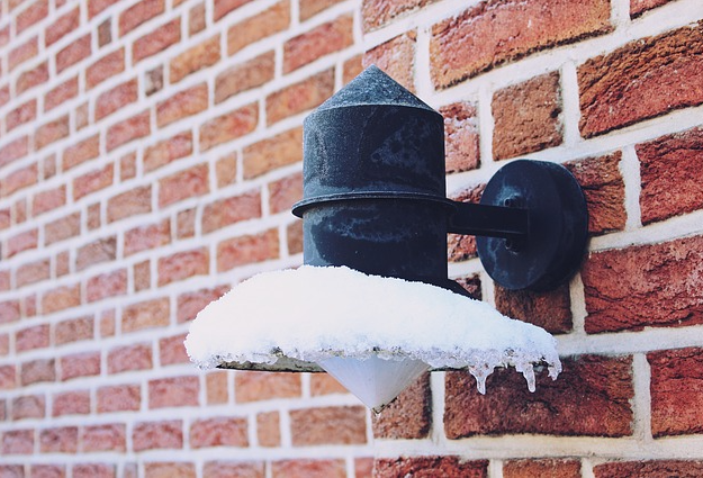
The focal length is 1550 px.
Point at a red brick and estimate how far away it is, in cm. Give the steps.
Pixel: (548, 400)
Opposite edges: (444, 409), (631, 394)
Size in pixels = √((631 - 444)² + (409 - 394)²) = 188 px
True size ≈ 14.2 cm
Depth = focal length · true size / size in pixels = 1550 · 14.2 / 188 = 117.1 cm
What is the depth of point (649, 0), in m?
1.138
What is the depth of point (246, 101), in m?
1.672
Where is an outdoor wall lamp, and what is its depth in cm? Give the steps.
Pixel: (398, 259)
Opposite edges: (189, 346), (574, 181)
Size in pixels = √((574 - 189)² + (346 - 181)²) = 419 px
True size ≈ 28.8 cm
Depth = focal length · true size / size in pixels = 1550 · 28.8 / 419 = 106.5 cm
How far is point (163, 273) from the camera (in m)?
1.777
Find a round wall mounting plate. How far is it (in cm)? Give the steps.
Pixel: (544, 227)
Opposite edges: (530, 289), (543, 161)
Size in pixels = √((543 - 530)² + (289 - 161)²) = 129 px
True size ≈ 9.9 cm
Depth = focal length · true size / size in pixels = 1550 · 9.9 / 129 = 119.0 cm
